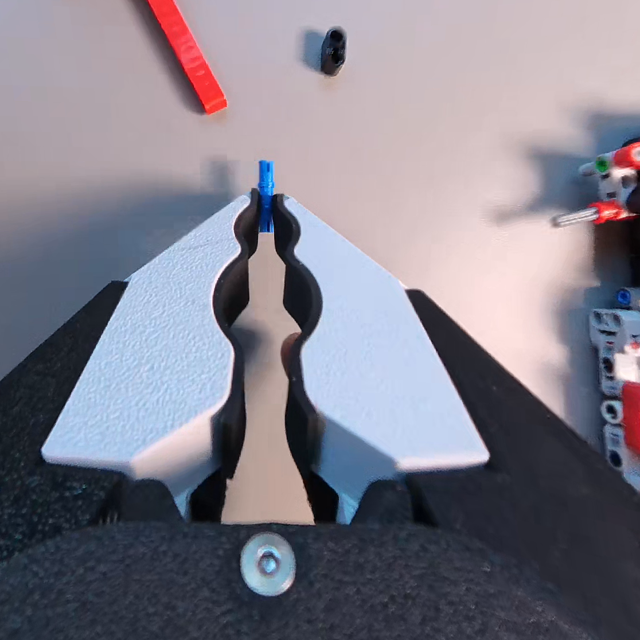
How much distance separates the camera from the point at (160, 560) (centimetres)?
5.3cm

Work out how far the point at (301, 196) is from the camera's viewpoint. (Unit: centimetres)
16.3cm

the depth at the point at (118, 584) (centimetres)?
5.1cm

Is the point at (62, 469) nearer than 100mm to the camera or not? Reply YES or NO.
YES

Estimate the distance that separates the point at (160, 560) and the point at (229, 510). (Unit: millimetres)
120mm

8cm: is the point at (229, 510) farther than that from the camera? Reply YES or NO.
YES

